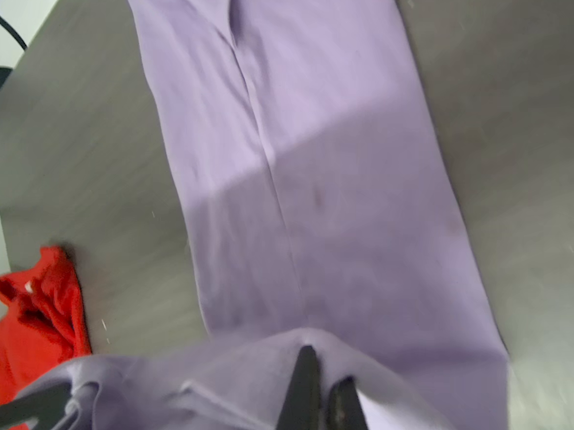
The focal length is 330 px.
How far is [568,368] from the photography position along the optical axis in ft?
0.485

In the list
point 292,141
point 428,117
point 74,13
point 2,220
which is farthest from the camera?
point 2,220

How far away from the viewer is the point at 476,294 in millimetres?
171

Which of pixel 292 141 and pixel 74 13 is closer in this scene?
pixel 292 141

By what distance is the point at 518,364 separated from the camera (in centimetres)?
16.2

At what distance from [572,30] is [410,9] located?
0.084 meters

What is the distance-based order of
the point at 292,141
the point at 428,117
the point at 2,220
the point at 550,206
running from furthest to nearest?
the point at 2,220 > the point at 292,141 > the point at 428,117 > the point at 550,206

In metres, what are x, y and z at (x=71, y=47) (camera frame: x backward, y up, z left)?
(-0.423, 0.190, 0.251)

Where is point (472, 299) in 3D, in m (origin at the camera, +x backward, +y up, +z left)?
(-0.172, -0.044, -0.103)

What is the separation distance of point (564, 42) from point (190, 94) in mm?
275

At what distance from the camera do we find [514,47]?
0.147m

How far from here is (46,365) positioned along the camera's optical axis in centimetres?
46.6

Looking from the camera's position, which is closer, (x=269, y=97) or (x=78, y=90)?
(x=269, y=97)

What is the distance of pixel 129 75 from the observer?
35.8 centimetres

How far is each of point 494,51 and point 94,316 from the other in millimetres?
482

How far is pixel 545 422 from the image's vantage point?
15.7 cm

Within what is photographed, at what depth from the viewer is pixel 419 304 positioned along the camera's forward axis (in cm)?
19.1

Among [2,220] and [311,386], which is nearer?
[311,386]

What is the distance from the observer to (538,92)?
0.142m

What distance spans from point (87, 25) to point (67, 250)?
0.259 metres

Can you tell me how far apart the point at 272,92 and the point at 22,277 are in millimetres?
511

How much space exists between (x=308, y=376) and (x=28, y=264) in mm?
608

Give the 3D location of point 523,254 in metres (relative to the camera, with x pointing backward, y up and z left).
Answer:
(-0.154, -0.019, -0.122)
